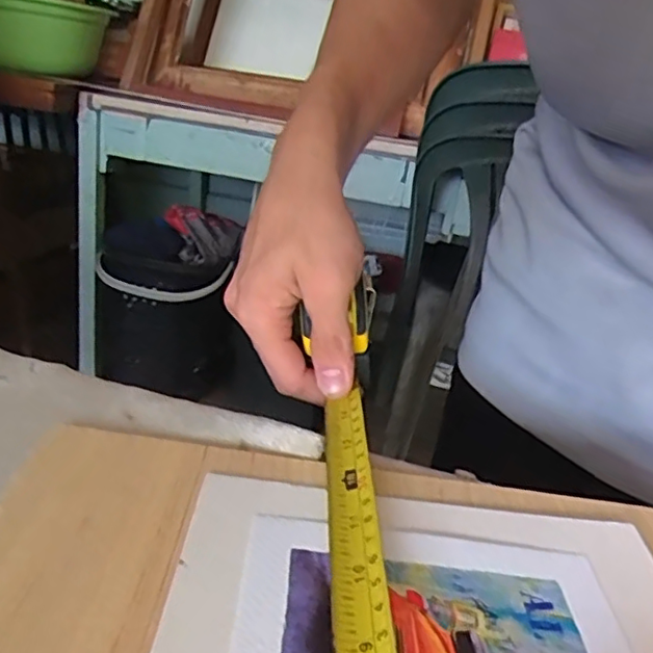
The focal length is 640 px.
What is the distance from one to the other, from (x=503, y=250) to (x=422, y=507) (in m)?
0.280

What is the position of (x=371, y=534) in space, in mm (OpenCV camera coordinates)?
(15, 71, 219)

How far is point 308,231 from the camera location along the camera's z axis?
0.298 metres

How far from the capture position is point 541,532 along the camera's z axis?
24.2cm

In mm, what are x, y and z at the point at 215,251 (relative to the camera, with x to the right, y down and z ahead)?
(-274, -186, 1552)

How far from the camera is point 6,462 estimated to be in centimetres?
24.3

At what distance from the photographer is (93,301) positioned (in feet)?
5.274

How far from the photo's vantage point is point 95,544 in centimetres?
20.6

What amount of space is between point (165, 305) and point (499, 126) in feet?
2.847

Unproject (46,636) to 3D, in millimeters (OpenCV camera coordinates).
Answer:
(-78, 86, 173)

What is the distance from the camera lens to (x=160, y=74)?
1.542 m

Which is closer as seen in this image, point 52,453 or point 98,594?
point 98,594

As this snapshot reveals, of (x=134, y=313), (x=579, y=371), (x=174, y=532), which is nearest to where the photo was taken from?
(x=174, y=532)

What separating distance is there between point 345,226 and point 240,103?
1.244 metres

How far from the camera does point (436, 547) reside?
22.8cm

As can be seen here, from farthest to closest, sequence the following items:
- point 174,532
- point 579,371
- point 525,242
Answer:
point 525,242 → point 579,371 → point 174,532

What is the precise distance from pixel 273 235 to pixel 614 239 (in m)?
0.223

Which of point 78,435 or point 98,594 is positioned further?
point 78,435

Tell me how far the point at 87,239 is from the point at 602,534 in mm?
1541

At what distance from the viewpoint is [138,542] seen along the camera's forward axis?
0.209 metres

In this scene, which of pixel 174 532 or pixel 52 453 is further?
pixel 52 453

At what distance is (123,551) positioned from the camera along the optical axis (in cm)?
20.5

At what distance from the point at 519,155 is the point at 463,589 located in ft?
1.146
